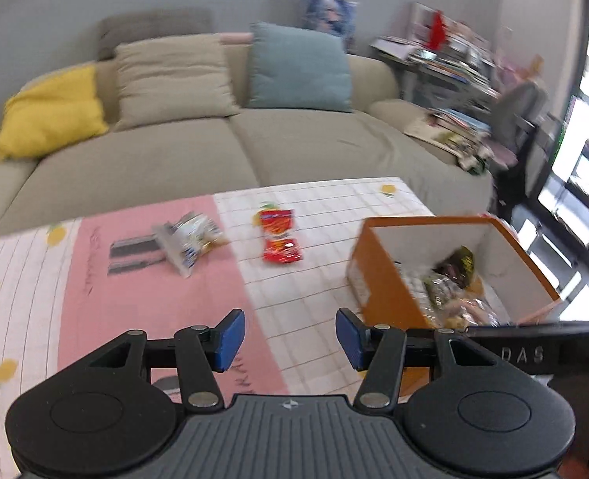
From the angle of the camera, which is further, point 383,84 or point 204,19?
point 383,84

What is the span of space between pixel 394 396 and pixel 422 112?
1.399 meters

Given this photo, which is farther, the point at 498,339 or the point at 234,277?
the point at 234,277

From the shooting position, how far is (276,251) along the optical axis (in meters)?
0.453

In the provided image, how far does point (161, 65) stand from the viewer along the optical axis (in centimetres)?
82.2

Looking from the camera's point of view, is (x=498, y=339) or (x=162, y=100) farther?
(x=162, y=100)

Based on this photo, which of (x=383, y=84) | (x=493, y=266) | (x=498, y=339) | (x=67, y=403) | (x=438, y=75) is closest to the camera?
(x=67, y=403)

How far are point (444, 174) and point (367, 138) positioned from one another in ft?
0.980

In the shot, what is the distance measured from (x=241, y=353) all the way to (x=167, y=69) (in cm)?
97.7

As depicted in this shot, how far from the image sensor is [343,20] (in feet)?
3.688

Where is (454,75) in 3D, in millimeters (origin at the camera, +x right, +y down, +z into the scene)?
(730, -751, 1023)

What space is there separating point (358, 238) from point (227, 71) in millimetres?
954

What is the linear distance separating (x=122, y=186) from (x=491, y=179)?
1.305 meters

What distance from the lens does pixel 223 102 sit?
0.925 metres

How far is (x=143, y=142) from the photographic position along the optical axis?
71.9cm

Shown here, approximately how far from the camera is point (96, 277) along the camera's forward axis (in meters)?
0.373

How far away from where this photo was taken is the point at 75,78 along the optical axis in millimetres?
726

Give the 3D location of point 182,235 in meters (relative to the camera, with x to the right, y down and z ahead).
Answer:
(-0.161, -0.006, 0.398)

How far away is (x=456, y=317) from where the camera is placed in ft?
1.125

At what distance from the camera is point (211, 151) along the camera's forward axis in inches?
28.43

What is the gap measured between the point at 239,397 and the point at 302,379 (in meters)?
0.279

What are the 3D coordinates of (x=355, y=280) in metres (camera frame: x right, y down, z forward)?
(0.087, 0.058, 0.405)

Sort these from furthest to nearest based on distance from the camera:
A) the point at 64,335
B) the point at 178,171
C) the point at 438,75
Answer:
1. the point at 438,75
2. the point at 178,171
3. the point at 64,335
